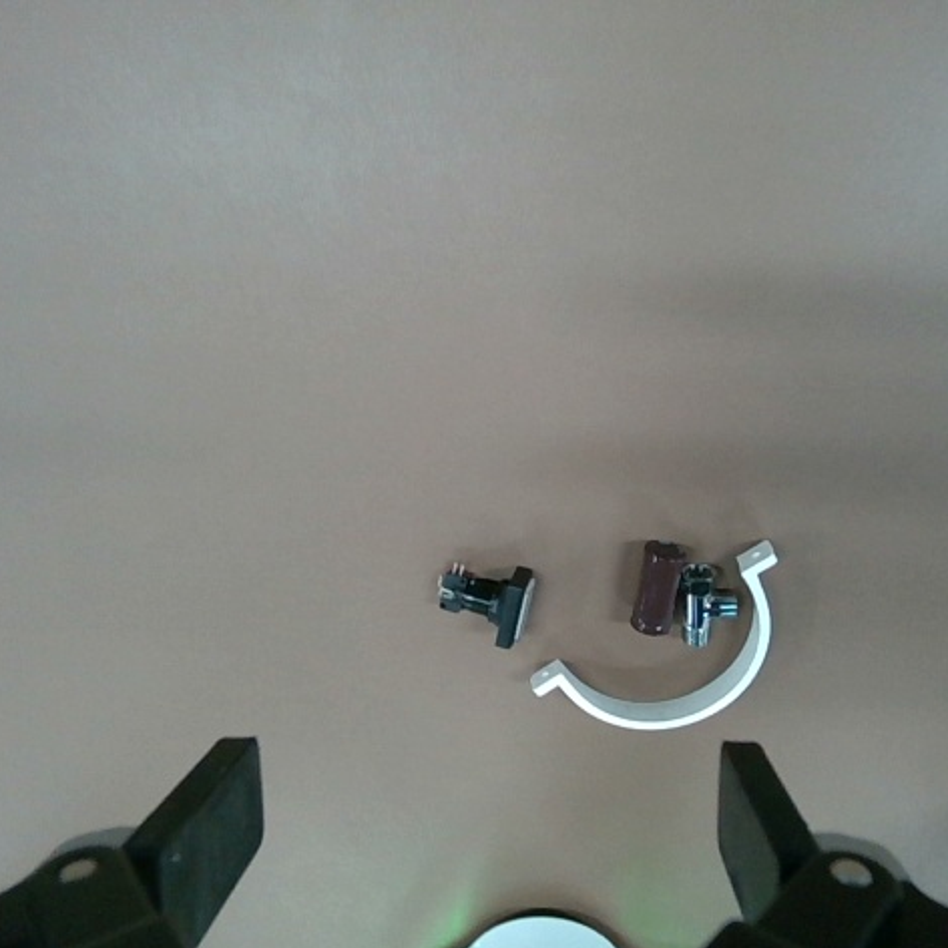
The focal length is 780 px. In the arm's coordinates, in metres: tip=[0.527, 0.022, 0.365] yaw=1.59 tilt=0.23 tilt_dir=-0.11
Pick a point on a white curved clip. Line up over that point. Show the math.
White curved clip: pixel (667, 714)
Where the gripper would land: (538, 410)
Offset right in the image ≈ 0.093 m
Offset up in the image ≈ -0.231 m
Image right, in the arm's axes = (cos(yaw), sin(yaw)) = (cos(1.59), sin(1.59)) = (-0.019, 1.000)
Image up, in the arm's axes = (-sin(yaw), cos(yaw)) = (-1.000, -0.019)
Move = offset right × image right + offset up × image up = 0.093 × (-0.019, 1.000) + (-0.231) × (-1.000, -0.019) = (0.229, 0.097) m
Target = tip + move = (0.527, 0.022) + (0.229, 0.097) = (0.756, 0.119) m
Length of the move = √(0.229² + 0.097²) = 0.249 m
Lined up before the move (within 0.02 m)? 0.249 ≥ 0.02, so no
